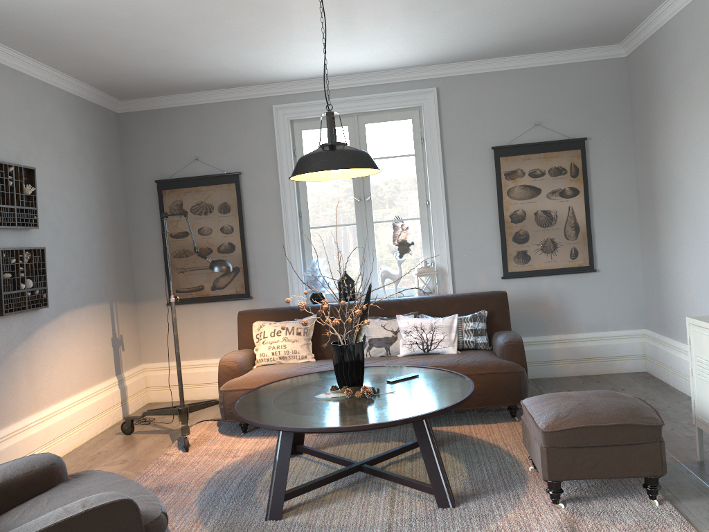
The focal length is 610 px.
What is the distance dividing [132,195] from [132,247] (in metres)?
0.47

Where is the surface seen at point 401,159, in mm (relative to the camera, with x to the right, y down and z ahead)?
(417, -899, 5394)

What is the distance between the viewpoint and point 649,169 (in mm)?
4875

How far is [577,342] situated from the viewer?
525cm

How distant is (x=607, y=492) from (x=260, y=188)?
3.71m

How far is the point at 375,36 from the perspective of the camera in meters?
4.35

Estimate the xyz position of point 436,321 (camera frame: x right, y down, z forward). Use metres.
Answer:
(0.60, 0.43, 4.49)

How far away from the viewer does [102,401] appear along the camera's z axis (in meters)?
4.81

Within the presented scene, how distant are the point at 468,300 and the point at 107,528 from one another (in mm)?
3323

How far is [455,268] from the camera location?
210 inches

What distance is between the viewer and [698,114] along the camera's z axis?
13.1 feet

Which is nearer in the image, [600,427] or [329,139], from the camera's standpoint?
[600,427]

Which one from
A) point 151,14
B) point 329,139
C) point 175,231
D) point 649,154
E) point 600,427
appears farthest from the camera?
point 175,231

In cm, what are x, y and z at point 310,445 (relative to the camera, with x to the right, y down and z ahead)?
(-29, 119, 399)

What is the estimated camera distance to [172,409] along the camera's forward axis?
14.7 feet

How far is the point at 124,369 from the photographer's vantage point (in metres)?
5.31

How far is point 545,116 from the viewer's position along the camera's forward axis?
522cm

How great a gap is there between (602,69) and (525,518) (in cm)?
392

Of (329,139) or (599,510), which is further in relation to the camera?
(329,139)

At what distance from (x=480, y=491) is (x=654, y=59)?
11.4ft

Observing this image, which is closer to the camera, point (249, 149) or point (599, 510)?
point (599, 510)

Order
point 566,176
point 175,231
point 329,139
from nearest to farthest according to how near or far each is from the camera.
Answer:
point 329,139 < point 566,176 < point 175,231

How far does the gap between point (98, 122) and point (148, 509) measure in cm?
399
